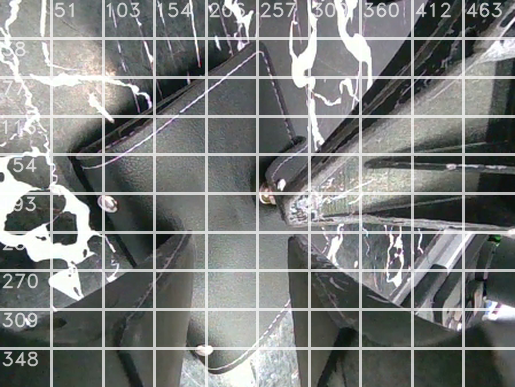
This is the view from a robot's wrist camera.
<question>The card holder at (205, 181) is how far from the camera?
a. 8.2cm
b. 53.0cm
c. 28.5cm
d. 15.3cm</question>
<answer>d</answer>
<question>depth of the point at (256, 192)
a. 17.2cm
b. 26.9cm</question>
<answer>a</answer>
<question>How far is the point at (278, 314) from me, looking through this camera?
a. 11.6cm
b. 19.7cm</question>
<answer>b</answer>
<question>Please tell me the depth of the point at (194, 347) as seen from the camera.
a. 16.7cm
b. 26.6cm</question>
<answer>a</answer>
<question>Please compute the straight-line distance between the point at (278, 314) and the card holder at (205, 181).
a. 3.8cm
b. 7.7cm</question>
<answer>b</answer>
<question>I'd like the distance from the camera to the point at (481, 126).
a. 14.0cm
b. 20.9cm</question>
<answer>a</answer>
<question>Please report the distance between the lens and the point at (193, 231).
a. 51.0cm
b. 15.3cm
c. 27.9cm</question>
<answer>b</answer>
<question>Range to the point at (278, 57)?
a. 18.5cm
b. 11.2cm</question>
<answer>a</answer>
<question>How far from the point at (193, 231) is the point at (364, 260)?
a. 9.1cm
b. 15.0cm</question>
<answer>b</answer>
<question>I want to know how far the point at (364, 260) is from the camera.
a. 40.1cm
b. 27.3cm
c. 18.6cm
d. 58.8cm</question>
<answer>b</answer>
